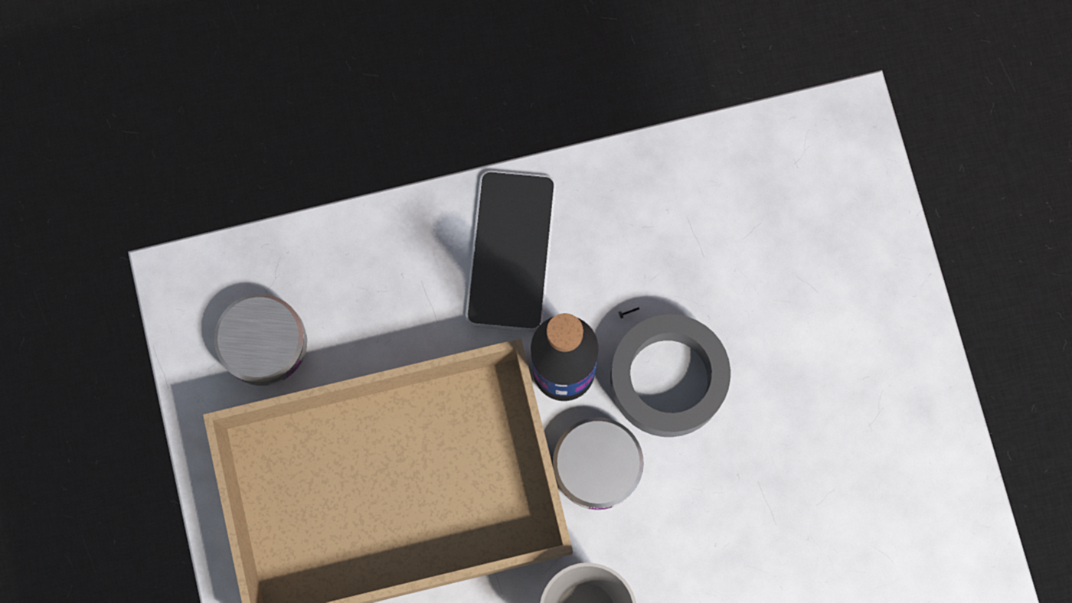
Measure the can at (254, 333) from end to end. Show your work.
Actual size ~ 8.8 cm
Edge pixels: (226, 310), (296, 369)
Size in pixels = sqrt((296 - 226)**2 + (369 - 310)**2) = 92 px
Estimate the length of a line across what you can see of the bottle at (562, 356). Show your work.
Actual size ~ 5.8 cm
Edge pixels: (531, 356), (597, 356)
Size in pixels = 597 - 531 = 66 px
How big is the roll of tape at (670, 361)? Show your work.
Actual size ~ 11.5 cm
Edge pixels: (670, 314), (670, 437)
Size in pixels = 437 - 314 = 123 px
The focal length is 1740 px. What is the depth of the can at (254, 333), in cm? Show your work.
Distance from the camera = focal length * actual size / size in pixels = 1740 * 8.8 / 92 = 166.4 cm
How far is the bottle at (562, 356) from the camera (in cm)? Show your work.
Distance from the camera = focal length * actual size / size in pixels = 1740 * 5.8 / 66 = 152.9 cm
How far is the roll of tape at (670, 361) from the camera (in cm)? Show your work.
Distance from the camera = focal length * actual size / size in pixels = 1740 * 11.5 / 123 = 162.7 cm
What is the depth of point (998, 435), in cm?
244.9
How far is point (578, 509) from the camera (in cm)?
165.4
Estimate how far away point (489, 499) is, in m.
1.65
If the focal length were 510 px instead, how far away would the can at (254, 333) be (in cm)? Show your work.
Distance from the camera = focal length * actual size / size in pixels = 510 * 8.8 / 92 = 48.8 cm
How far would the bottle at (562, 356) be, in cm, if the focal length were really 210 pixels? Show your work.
Distance from the camera = focal length * actual size / size in pixels = 210 * 5.8 / 66 = 18.5 cm
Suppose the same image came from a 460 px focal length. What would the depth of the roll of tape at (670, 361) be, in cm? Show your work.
Distance from the camera = focal length * actual size / size in pixels = 460 * 11.5 / 123 = 43.0 cm
